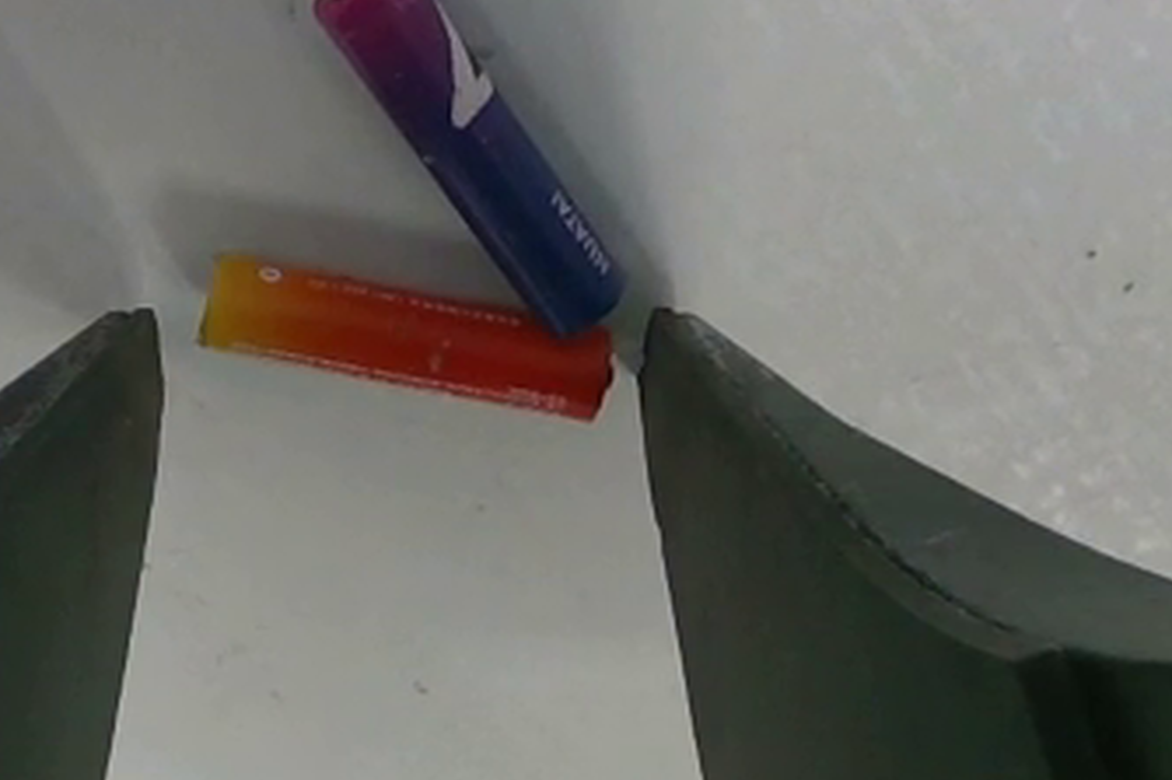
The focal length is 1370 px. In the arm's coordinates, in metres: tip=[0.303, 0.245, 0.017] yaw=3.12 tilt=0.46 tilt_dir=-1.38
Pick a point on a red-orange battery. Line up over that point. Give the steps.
Red-orange battery: at (477, 351)
Going straight down, the gripper lands at: (400, 349)
Gap right in the image ≈ 0.008 m
Gap up in the image ≈ 0.001 m
Image right, in the arm's axes = (cos(yaw), sin(yaw)) = (cos(3.12), sin(3.12)) = (-1.000, 0.022)
Image up, in the arm's axes = (-sin(yaw), cos(yaw)) = (-0.022, -1.000)
Move = gap right · image right + gap up · image up = 0.008 · (-1.000, 0.022) + 0.001 · (-0.022, -1.000) = (-0.008, -0.001) m
Goal = tip + move = (0.303, 0.245) + (-0.008, -0.001) = (0.295, 0.244) m
Length of the move = √((-0.008)² + (-0.001)²) = 0.008 m
Lined up already (within 0.02 m)? 0.008 < 0.02, so yes
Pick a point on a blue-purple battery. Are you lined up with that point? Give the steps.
Blue-purple battery: at (383, 12)
Going straight down, the gripper lands at: (400, 349)
Gap right in the image ≈ -0.001 m
Gap up in the image ≈ 0.040 m
Image right, in the arm's axes = (cos(yaw), sin(yaw)) = (cos(3.12), sin(3.12)) = (-1.000, 0.022)
Image up, in the arm's axes = (-sin(yaw), cos(yaw)) = (-0.022, -1.000)
Move = gap right · image right + gap up · image up = -0.001 · (-1.000, 0.022) + 0.040 · (-0.022, -1.000) = (0.000, -0.040) m
Goal = tip + move = (0.303, 0.245) + (0.000, -0.040) = (0.303, 0.205) m
Length of the move = √(0.000² + (-0.040)²) = 0.040 m
Lined up (within 0.02 m)? 0.040 ≥ 0.02, so no
